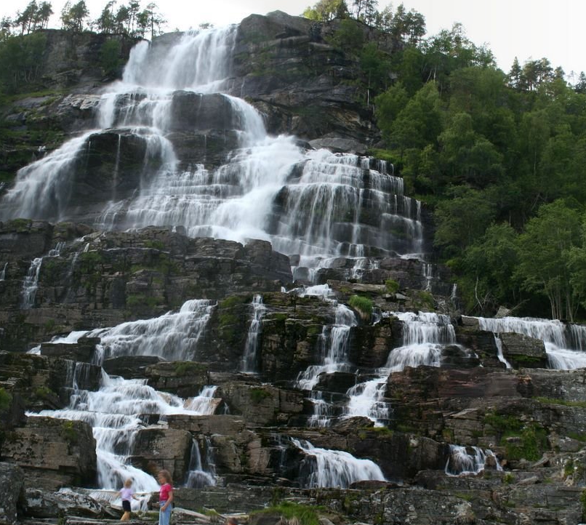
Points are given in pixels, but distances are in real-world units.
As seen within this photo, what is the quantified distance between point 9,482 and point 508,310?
116 ft

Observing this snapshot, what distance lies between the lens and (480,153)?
5474 centimetres

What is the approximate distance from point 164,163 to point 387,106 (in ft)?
64.7

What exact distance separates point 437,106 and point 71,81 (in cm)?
3771

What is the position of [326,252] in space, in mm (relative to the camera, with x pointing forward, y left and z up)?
(49827, -2164, 623)

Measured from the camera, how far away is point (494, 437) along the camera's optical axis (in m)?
26.6

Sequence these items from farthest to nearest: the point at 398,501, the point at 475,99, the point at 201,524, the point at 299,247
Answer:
1. the point at 475,99
2. the point at 299,247
3. the point at 398,501
4. the point at 201,524

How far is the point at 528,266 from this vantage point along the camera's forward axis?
43227 mm

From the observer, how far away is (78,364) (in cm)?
2881

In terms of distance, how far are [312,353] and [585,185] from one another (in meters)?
29.4

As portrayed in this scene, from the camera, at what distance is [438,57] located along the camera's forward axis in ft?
245

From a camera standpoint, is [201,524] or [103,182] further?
[103,182]

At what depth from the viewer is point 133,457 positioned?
73.2 feet

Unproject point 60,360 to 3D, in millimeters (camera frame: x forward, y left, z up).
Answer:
(28553, 8639, -3635)

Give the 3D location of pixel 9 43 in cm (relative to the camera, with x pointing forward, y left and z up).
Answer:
(7663, 2801, 2162)

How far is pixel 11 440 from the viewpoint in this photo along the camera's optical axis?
21.0 metres

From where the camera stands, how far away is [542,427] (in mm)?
27140

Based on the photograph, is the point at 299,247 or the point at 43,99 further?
the point at 43,99

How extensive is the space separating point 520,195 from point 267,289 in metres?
22.8

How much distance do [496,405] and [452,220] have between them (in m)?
23.5

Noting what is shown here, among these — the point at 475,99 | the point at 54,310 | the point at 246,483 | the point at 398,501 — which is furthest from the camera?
the point at 475,99

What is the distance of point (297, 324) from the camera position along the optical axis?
3354 cm
